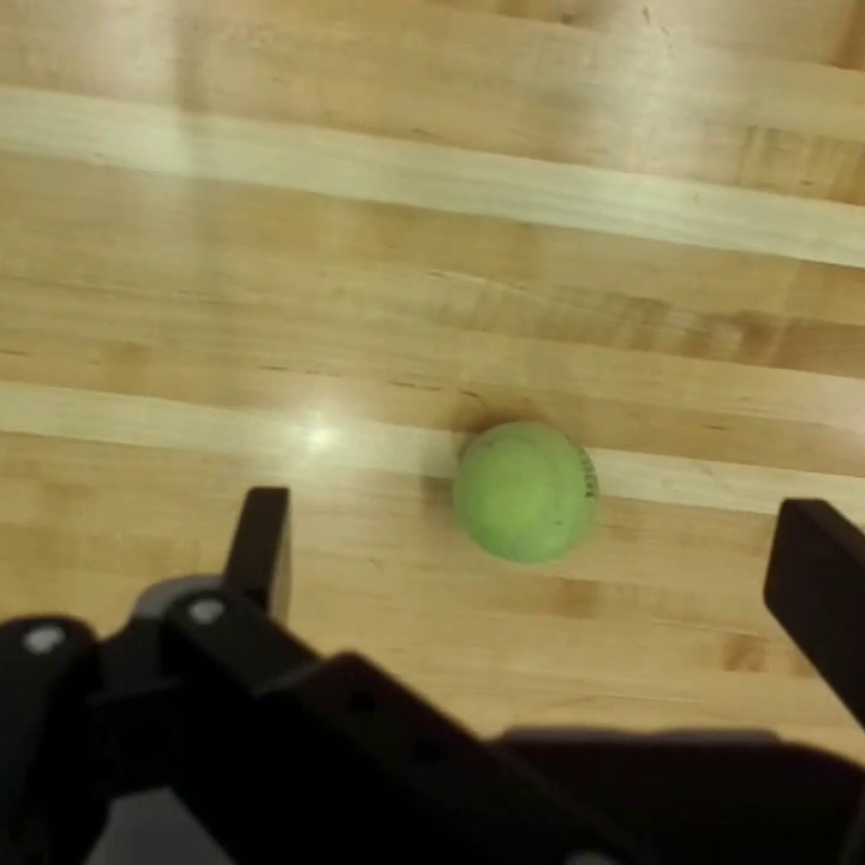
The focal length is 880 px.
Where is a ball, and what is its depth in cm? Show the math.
Pixel: (524, 493)
Opposite edges: (452, 480), (596, 502)
Size in the image = √((596 − 452)² + (502 − 480)²) = 146 px
Real size ≈ 6.4 cm
Distance = focal length × real size / size in the image = 880 × 6.4 / 146 = 38.6 cm
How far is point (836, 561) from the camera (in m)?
0.138
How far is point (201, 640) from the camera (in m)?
0.106
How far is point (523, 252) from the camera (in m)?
0.388
